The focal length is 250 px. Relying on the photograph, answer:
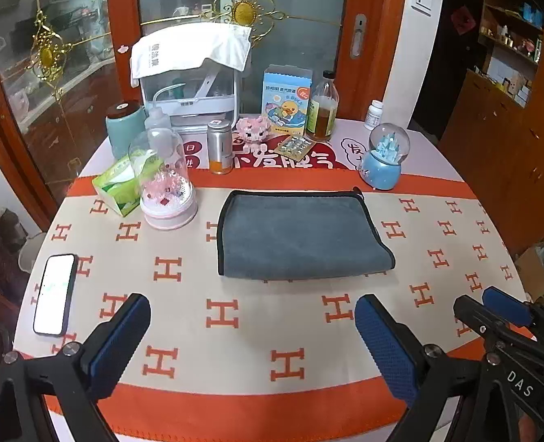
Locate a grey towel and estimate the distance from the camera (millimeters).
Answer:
(298,233), 428 millimeters

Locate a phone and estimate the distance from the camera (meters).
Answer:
[55, 294], 0.291 meters

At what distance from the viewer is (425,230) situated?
484 millimetres

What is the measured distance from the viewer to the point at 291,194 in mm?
493

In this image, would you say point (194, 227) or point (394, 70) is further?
point (394, 70)

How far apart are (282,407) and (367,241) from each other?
30.5 cm

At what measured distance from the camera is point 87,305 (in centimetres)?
30.3

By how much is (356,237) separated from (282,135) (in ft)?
1.209

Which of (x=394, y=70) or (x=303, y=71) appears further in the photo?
(x=394, y=70)

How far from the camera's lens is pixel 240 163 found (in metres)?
0.562

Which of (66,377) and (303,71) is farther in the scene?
(303,71)

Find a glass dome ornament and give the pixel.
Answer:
[166, 187]

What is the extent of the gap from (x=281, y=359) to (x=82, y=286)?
34.1 cm

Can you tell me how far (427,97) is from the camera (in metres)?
2.422

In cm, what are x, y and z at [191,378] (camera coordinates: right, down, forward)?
(-10.0, 20.5, 26.7)

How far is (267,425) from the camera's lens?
23.7 centimetres

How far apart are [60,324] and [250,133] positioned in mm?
552

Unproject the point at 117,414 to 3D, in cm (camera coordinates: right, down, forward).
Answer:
(-19.7, 25.8, 20.9)

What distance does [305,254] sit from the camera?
39.4cm

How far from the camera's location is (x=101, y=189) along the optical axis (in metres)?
0.395
